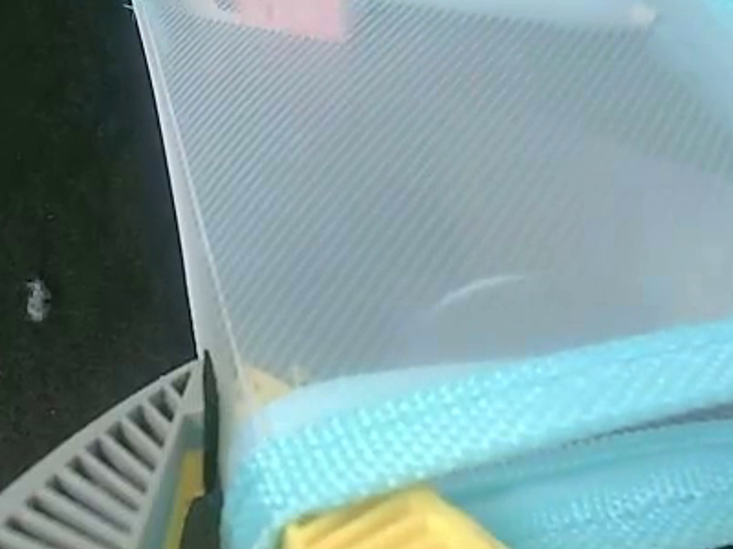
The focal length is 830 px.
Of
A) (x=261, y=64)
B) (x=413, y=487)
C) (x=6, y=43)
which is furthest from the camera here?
(x=6, y=43)

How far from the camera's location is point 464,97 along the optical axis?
0.669ft

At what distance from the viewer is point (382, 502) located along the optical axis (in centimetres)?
10.4

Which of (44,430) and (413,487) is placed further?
(44,430)

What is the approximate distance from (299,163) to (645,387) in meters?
0.102

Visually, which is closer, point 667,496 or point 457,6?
point 667,496

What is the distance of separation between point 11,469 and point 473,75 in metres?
0.193

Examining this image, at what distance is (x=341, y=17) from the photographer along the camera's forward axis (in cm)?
21.9

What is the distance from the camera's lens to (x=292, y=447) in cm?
10.5

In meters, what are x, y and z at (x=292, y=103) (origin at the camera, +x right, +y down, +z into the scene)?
(-0.018, -0.042, 0.201)

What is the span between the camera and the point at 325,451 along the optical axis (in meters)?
0.105

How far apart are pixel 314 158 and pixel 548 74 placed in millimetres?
62

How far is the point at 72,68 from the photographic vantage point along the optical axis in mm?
258

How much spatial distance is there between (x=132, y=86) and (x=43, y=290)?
72 mm

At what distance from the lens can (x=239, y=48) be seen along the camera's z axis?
213mm

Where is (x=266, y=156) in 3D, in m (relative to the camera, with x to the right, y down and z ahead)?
(-0.023, -0.027, 0.191)

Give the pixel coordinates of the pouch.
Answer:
(470, 204)

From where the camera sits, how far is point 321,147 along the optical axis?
19.3cm
